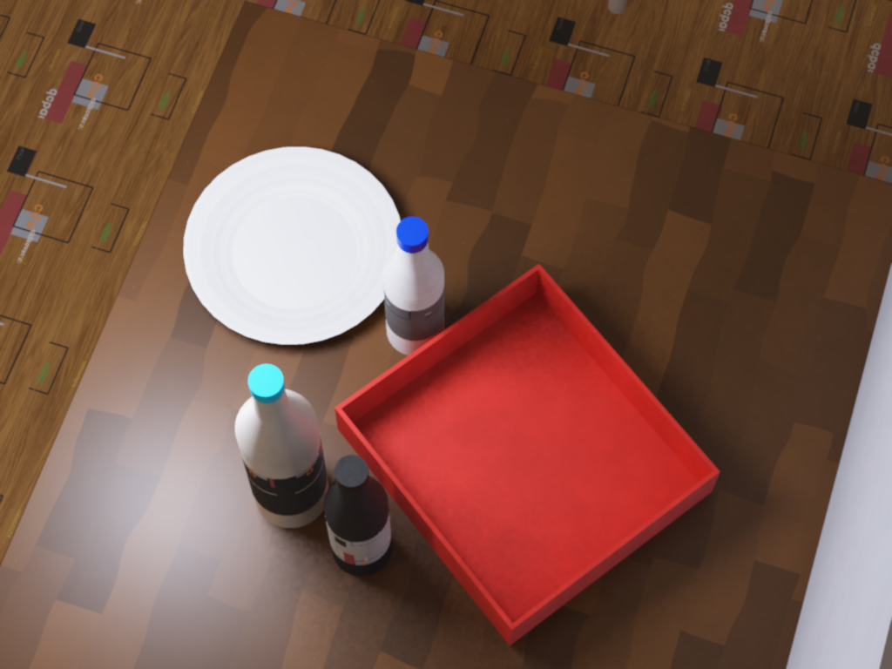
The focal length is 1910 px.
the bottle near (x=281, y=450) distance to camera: 1.72m.
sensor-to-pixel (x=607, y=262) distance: 2.02m.
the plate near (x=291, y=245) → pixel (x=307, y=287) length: 0.05m.
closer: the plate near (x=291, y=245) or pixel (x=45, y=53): The plate near (x=291, y=245).
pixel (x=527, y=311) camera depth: 2.00m.
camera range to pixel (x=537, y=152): 2.07m.
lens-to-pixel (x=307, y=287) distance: 2.01m.
